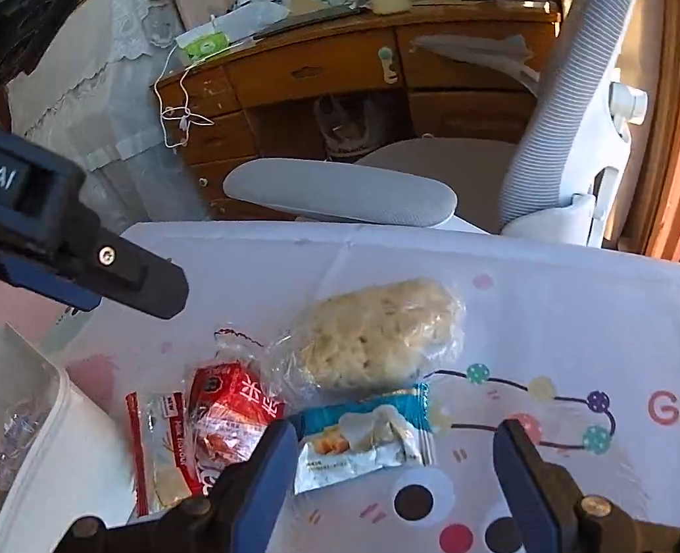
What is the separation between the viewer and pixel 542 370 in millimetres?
186

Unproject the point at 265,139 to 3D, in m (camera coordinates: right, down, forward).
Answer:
(-0.238, -0.424, 1.188)

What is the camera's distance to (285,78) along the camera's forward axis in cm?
94.6

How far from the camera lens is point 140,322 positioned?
31.9 centimetres

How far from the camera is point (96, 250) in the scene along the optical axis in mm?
100

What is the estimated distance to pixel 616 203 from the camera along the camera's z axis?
63.3 cm

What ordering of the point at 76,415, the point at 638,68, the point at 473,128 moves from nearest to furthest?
the point at 76,415
the point at 638,68
the point at 473,128

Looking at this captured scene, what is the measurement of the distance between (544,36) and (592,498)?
827mm

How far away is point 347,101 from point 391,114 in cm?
17.9

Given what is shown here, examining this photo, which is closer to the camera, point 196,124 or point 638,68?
point 638,68

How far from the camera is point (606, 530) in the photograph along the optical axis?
5.4 cm

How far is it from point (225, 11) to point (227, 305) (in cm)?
149.9

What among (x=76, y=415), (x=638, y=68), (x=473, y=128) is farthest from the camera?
(x=473, y=128)

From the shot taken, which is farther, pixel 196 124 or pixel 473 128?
pixel 196 124

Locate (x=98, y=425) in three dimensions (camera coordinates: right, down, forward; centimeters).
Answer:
(-13.1, 7.3, 17.4)

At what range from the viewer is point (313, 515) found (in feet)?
0.552

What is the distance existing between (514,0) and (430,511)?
36.61 inches

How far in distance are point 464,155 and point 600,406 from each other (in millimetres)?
654

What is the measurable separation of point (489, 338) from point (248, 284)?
18.3 centimetres

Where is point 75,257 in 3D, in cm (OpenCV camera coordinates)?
(-7.3, -0.7, 9.4)

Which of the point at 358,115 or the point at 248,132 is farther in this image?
the point at 358,115

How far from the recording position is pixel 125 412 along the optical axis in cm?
25.1

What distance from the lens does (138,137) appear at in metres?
1.244
